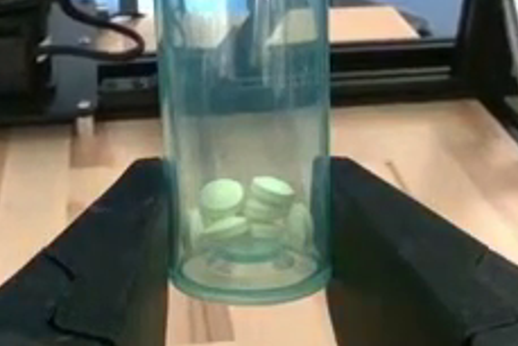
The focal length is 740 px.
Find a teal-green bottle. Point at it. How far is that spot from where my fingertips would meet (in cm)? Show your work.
Where the fingertips would meet: pixel (238, 196), depth ≈ 11.0 cm
Teal-green bottle: pixel (234, 73), depth ≈ 9.4 cm
Forward = object depth − fingertip depth = 9.4 − 11.0 = -1.6 cm
Right of the fingertips ≈ -0.2 cm
Down from the fingertips ≈ -1.8 cm
Distance = √(forward² + right² + down²) = √((-1.6)² + (-0.2)² + (-1.8)²) = 2.4 cm
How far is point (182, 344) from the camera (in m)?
0.366
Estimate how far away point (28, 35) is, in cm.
52.2
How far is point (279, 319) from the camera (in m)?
0.381
